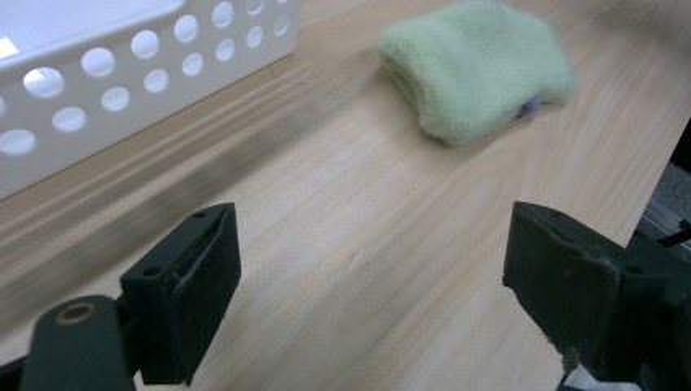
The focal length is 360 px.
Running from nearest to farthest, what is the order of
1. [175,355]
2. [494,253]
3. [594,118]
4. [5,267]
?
1. [175,355]
2. [5,267]
3. [494,253]
4. [594,118]

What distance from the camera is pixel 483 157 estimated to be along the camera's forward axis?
0.557ft

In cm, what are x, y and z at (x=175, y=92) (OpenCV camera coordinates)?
(-6.6, -4.0, 13.6)

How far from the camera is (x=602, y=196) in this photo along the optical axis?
17.2 centimetres

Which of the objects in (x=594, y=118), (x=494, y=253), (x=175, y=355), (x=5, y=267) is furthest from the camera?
(x=594, y=118)

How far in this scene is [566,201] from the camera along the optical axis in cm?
16.6

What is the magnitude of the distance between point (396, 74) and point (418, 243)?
0.281ft

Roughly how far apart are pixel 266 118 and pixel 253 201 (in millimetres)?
42

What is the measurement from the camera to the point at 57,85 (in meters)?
0.101

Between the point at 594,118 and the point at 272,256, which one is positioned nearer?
the point at 272,256

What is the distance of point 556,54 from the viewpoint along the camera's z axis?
0.647ft

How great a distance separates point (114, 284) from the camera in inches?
4.28

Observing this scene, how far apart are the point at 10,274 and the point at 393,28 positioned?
0.554 feet

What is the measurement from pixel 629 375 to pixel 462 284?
0.070 metres

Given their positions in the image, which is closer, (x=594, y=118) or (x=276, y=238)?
(x=276, y=238)

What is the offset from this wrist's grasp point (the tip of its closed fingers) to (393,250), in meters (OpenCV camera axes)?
(0.009, 0.013, 0.021)

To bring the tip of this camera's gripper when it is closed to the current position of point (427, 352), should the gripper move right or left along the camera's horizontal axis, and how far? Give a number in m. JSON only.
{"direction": "right", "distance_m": 0.018}

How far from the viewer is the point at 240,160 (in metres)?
0.141

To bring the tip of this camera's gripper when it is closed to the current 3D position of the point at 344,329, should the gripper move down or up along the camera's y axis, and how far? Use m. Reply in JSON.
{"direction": "down", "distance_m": 0.037}

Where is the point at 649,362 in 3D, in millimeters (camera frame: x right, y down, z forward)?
(53, 29, 61)

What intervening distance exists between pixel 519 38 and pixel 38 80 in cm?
20.7

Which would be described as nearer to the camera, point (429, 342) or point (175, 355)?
point (175, 355)

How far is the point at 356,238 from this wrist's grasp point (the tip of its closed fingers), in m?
0.023

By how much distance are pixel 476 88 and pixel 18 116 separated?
0.165 metres

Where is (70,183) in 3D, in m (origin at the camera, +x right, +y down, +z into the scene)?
(-0.096, -0.004, 0.122)

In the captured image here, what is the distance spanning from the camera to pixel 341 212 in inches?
5.45

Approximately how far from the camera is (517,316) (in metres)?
0.131
